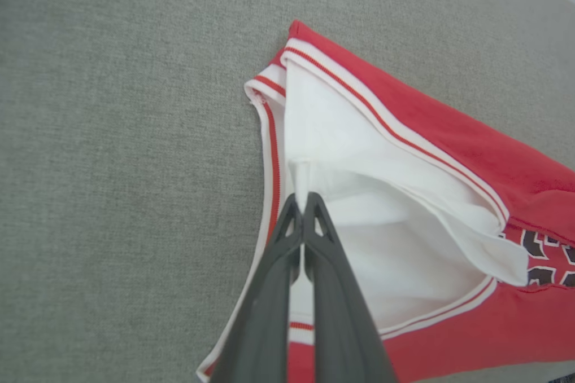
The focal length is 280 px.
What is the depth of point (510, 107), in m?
0.207
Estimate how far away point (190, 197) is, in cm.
13.1
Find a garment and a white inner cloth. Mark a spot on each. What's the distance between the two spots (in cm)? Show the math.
Garment: at (505, 259), depth ≈ 16.0 cm
White inner cloth: at (417, 224), depth ≈ 15.0 cm
Gap in the image plane ≈ 6.2 cm
Depth gap = 16.0 − 15.0 = 1.0 cm
Distance = √(gap in the image plane² + depth gap²) = √(6.2² + 1.0²) = 6.3 cm
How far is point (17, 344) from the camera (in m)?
0.105
